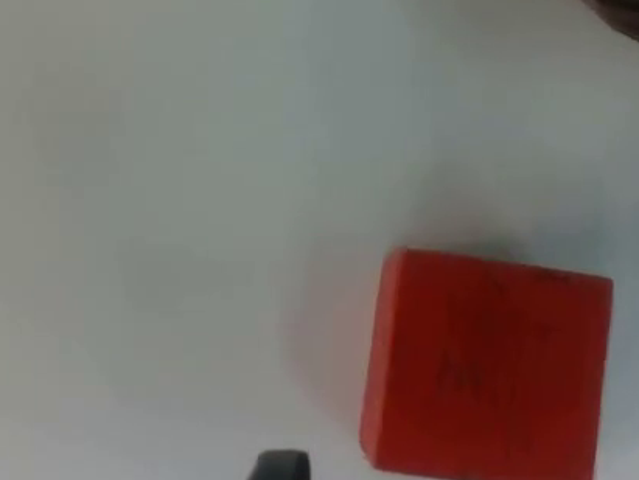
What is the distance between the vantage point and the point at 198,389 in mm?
254

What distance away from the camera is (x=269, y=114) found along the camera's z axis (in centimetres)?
26.2

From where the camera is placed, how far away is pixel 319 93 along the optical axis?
0.263m

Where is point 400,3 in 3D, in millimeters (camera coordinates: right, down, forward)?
(22, -66, 266)

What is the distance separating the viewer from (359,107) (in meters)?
0.263

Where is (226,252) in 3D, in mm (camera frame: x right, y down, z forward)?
(-25, 3, 258)

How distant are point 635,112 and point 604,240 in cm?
3.7

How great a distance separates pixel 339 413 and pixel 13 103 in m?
0.121

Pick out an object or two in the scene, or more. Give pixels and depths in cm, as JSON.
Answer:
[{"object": "red cube", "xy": [488, 370], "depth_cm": 20.8}]

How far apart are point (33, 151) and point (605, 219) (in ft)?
0.513

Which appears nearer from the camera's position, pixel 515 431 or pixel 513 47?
pixel 515 431

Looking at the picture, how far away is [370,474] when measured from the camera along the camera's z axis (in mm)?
253

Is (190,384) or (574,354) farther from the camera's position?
(190,384)

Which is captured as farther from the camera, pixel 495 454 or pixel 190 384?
pixel 190 384

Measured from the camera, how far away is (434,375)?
20.7 centimetres

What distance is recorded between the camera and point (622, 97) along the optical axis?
0.265 metres

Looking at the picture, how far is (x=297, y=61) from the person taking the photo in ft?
0.865

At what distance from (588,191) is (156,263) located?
120 millimetres
